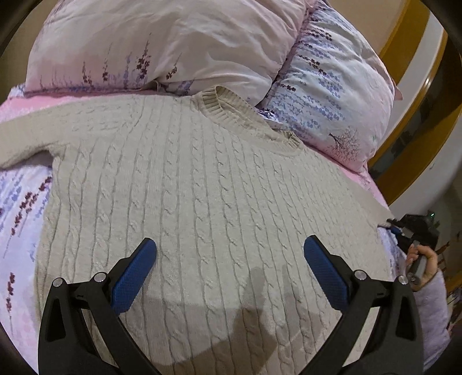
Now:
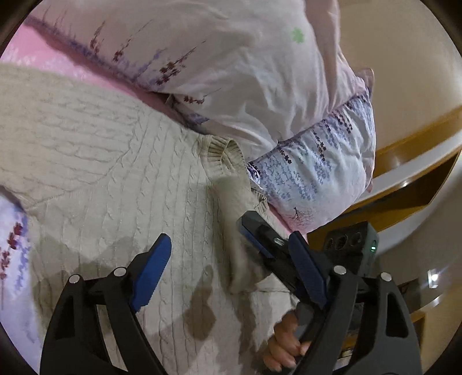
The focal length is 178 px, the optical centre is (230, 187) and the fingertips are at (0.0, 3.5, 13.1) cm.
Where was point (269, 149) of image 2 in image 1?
[266, 86]
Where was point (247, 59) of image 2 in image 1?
[184, 25]
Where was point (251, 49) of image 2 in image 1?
[182, 18]
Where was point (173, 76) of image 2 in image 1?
[148, 66]
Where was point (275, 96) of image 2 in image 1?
[227, 36]
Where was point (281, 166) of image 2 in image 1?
[288, 96]
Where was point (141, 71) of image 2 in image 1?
[126, 76]
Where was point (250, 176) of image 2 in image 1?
[264, 116]
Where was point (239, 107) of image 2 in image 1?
[205, 58]
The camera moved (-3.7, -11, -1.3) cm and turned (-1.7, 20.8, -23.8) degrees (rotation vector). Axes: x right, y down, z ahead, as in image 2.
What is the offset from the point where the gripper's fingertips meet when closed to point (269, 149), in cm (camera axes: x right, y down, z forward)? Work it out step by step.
Match in image 1: (266, 86)
Lens distortion: too large to triangulate
Depth by eye: about 31.9 cm
Right of the camera: about 7.2 cm
Down from the camera: about -7.0 cm
Offset = (right, down, depth) - fingertips = (7.2, -7.0, 31.9) - (0.0, 3.5, 13.1) = (7.2, -10.5, 18.8) cm
Would closing now pinch that exact spot? no
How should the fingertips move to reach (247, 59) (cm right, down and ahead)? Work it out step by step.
Match in image 1: (184, 25)
Lens distortion: too large to triangulate
Depth by eye: about 15.1 cm
Right of the camera: about 1.7 cm
Down from the camera: about -13.4 cm
Offset = (right, down, depth) - fingertips = (1.7, -13.4, 15.1) - (0.0, 3.5, 13.1) = (1.7, -16.9, 2.0) cm
Would closing now pinch that exact spot? no
